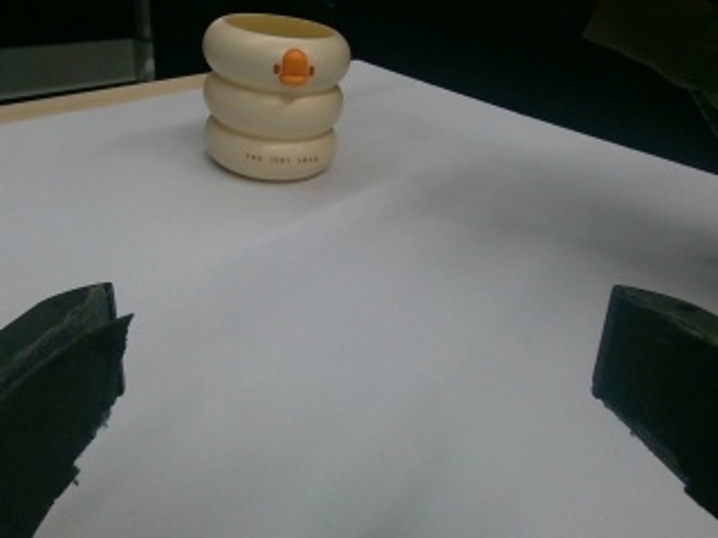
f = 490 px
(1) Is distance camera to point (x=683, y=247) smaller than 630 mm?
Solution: Yes
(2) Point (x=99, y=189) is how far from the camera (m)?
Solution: 0.309 m
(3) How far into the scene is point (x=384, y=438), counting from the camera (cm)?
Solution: 20.1 cm
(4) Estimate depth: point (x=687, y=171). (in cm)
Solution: 53.2 cm
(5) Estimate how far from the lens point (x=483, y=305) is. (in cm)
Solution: 28.6 cm
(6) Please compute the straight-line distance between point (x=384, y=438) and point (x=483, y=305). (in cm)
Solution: 11.5 cm
